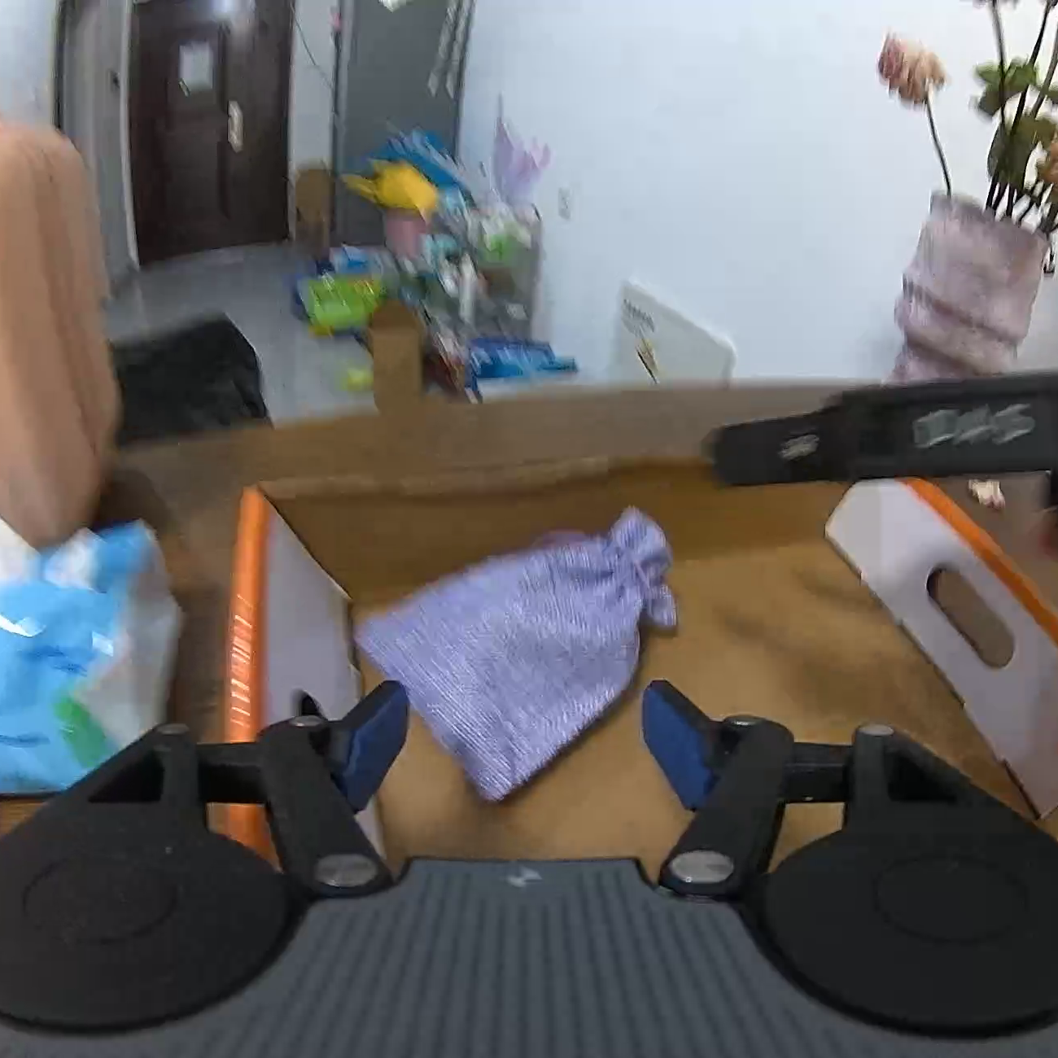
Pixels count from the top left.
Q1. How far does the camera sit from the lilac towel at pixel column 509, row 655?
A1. Somewhere near 0.217 metres.

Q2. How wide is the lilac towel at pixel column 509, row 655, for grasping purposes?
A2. Just about 0.073 metres.

